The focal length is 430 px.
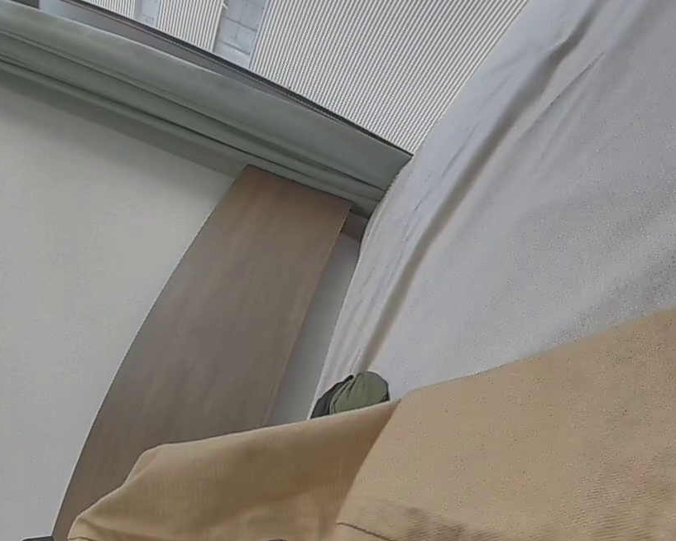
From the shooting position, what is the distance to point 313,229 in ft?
4.718

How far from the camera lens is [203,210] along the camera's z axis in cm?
148.8

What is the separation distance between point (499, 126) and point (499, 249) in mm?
234

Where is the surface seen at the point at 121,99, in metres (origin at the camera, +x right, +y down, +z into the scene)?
(-0.741, -0.562, 1.419)

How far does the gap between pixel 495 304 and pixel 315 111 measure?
1204 mm

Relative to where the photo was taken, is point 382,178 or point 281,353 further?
point 382,178

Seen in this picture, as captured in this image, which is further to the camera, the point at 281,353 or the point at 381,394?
the point at 281,353

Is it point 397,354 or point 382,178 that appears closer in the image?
point 397,354

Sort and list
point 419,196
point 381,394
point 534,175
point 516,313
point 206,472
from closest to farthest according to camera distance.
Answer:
point 206,472 → point 516,313 → point 534,175 → point 381,394 → point 419,196

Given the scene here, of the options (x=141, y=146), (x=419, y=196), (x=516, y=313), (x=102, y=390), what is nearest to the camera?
(x=516, y=313)

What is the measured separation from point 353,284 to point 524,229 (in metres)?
0.865

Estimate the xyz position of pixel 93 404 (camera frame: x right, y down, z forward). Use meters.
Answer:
(-0.625, 0.303, 1.036)

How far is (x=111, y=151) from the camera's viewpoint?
151.8cm

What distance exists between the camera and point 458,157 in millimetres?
727

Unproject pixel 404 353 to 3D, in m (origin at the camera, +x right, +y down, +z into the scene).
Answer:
(0.078, 0.100, 0.516)

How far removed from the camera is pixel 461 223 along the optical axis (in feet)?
1.688

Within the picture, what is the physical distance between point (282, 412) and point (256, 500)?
923mm

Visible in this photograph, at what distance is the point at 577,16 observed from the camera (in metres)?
0.461

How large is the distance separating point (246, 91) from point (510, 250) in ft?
3.943

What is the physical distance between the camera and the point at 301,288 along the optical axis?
51.35 inches

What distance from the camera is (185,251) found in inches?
54.20

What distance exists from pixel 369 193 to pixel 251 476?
1.299 metres

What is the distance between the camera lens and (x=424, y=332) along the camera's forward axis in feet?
1.567
